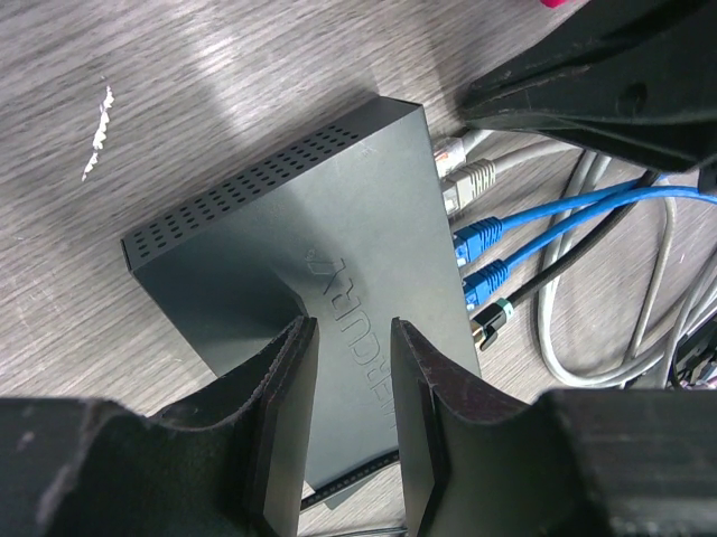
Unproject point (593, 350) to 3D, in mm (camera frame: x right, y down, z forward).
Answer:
(188, 64, 351)

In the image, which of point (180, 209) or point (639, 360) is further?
point (639, 360)

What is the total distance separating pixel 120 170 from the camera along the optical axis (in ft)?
0.41

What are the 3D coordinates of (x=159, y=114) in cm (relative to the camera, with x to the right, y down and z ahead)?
(-5.7, -4.4, 12.3)

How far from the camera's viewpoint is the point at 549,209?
0.694 ft

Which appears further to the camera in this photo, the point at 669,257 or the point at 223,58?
the point at 669,257

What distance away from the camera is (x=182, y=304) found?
0.12 meters

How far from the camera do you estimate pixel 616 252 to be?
29.8 centimetres

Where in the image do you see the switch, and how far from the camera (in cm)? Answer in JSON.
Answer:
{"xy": [336, 235], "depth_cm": 14.3}

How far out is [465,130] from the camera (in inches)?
7.22

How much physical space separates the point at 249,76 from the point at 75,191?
59 millimetres

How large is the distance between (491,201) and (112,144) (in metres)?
0.16

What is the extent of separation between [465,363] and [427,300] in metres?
0.05

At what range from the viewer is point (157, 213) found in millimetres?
135

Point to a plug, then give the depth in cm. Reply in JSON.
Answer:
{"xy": [481, 237], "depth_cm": 19.2}

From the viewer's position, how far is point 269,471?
76 millimetres

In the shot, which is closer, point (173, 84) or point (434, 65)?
point (173, 84)

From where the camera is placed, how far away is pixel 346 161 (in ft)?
0.43

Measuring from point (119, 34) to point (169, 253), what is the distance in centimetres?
5.7
